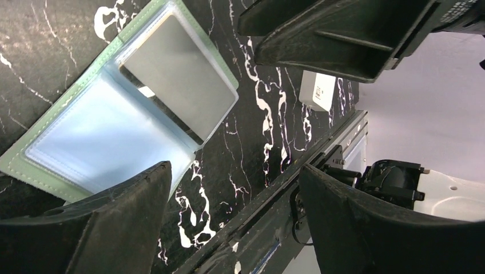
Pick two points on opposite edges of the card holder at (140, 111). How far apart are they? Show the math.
True span ≈ 16.2 cm
Edge pixels: (63, 198), (212, 44)
Span in pixels = √((212 − 63)² + (198 − 44)²) = 214 px
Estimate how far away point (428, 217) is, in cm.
6.8
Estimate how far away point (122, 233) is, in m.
0.087
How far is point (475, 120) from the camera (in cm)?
49.5
